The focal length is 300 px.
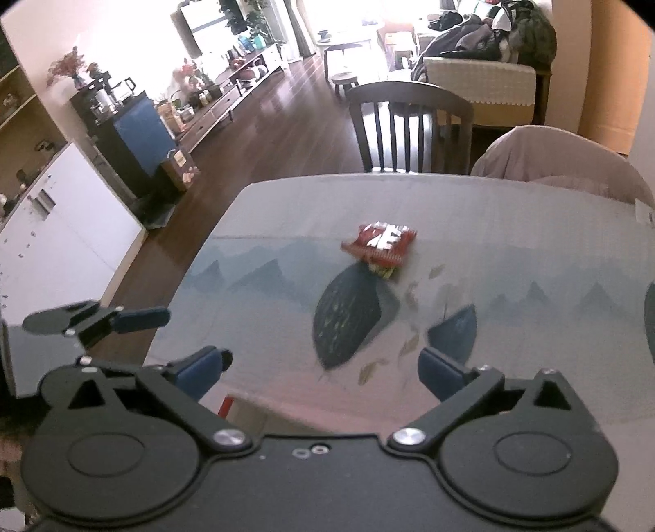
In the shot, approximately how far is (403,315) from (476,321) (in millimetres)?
109

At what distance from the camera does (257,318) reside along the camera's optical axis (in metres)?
0.492

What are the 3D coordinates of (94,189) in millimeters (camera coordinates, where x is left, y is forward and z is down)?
(1527, 1574, -604)

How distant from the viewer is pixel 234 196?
2.085 meters

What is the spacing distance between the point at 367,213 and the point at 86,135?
230.0 cm

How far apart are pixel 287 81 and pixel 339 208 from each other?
3.744 m

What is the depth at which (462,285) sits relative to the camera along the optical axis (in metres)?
0.427

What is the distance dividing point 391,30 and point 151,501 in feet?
15.181

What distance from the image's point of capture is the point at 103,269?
1.732m

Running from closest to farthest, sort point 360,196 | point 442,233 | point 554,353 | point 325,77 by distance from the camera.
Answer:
point 554,353 → point 442,233 → point 360,196 → point 325,77

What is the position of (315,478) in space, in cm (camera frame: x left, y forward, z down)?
(0.1, 4.6, 3.6)

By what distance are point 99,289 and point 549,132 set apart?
2.451m

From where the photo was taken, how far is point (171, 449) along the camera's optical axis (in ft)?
0.158

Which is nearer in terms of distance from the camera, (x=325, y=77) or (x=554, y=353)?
(x=554, y=353)

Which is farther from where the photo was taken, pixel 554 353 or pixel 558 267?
pixel 558 267

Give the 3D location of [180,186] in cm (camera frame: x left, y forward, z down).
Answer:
(114.5, 221.5, -75.1)

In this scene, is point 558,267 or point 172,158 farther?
point 172,158

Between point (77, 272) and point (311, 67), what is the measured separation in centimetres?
385.0

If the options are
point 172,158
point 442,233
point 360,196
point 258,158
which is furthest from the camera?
point 258,158

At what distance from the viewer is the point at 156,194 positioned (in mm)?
2143

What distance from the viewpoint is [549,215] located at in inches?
17.56

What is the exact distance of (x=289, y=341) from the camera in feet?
1.484

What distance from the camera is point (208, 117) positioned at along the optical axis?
2.490 metres
